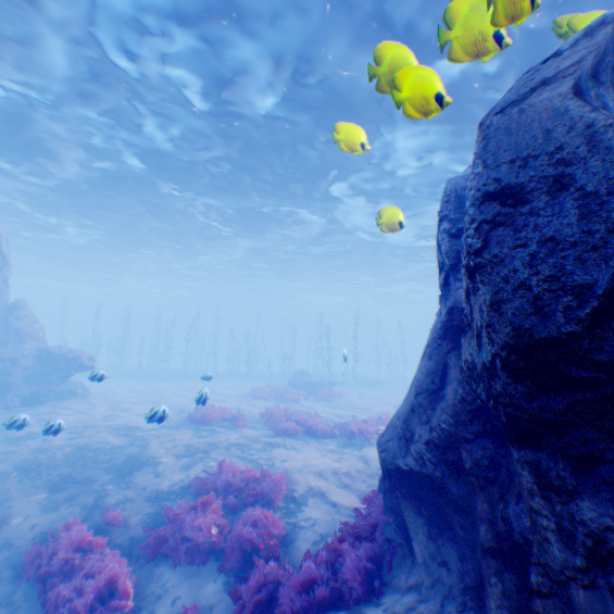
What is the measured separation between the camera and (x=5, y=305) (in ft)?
68.6

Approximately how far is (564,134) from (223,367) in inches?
2306

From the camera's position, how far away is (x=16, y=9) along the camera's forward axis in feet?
31.3

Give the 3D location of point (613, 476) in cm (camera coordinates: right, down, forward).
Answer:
(204, 112, 239)

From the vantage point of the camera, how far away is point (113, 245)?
3320 cm

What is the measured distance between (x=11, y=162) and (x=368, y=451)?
22806 mm

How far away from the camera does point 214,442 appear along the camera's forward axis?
12.6 meters

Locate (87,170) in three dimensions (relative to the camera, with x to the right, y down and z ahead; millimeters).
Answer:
(-12094, -7574, 18719)

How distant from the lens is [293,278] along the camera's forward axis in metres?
46.2

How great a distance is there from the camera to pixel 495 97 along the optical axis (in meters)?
12.4

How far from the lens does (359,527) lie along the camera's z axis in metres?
6.15

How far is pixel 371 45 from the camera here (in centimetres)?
1037

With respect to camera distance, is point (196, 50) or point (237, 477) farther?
point (196, 50)

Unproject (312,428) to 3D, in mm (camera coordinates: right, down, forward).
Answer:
(213, 4974, 14567)

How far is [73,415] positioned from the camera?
53.3 feet

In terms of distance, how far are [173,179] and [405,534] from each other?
19980 mm

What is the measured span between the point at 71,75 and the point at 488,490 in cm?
1662

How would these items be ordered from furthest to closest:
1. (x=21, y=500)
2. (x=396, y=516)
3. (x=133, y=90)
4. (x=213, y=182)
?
(x=213, y=182) > (x=133, y=90) > (x=21, y=500) > (x=396, y=516)

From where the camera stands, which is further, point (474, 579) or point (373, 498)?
point (373, 498)

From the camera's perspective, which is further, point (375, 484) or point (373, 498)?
point (375, 484)

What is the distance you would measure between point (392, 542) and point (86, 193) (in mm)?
24980

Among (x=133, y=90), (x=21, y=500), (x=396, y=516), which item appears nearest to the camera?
(x=396, y=516)

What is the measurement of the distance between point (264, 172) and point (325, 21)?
9.19 m
